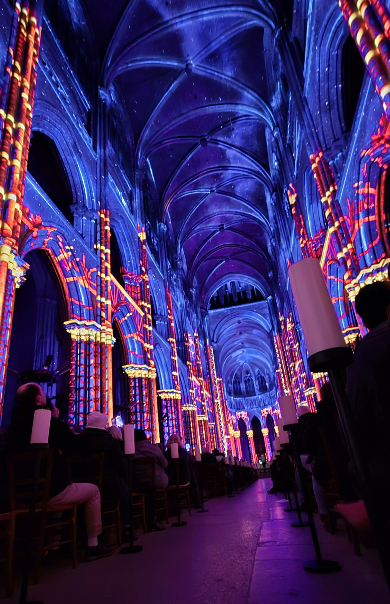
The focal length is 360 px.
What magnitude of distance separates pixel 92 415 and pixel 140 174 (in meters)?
12.9

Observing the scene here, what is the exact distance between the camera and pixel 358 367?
45.7 inches

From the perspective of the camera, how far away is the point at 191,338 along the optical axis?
70.9 ft

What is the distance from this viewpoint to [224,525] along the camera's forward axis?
3.65 meters

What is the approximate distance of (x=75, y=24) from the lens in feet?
35.0

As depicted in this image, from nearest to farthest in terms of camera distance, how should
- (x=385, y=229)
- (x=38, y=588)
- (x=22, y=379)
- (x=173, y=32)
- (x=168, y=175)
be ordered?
1. (x=38, y=588)
2. (x=385, y=229)
3. (x=22, y=379)
4. (x=173, y=32)
5. (x=168, y=175)

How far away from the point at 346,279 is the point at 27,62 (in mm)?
7074

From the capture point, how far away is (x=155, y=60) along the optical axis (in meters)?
13.1

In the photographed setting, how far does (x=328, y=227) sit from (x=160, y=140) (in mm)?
10483

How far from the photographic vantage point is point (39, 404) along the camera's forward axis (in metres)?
2.85

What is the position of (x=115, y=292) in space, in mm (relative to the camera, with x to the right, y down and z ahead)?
(-2275, -274, 10198)

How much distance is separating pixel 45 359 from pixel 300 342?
10576 millimetres

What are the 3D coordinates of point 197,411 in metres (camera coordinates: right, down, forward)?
(0.11, 5.87, 19.07)

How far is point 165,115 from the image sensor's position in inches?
598

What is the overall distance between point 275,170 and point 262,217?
5541 mm

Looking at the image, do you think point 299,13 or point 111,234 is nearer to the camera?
point 299,13

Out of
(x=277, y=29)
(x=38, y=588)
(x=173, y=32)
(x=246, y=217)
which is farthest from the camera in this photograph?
(x=246, y=217)

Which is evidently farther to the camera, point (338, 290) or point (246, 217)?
point (246, 217)

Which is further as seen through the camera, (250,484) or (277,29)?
(250,484)

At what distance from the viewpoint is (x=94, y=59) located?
1151 cm

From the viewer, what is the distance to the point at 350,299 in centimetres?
684

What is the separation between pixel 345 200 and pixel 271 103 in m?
9.35

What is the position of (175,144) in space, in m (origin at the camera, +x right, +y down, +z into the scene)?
(-0.93, -7.46, 17.03)
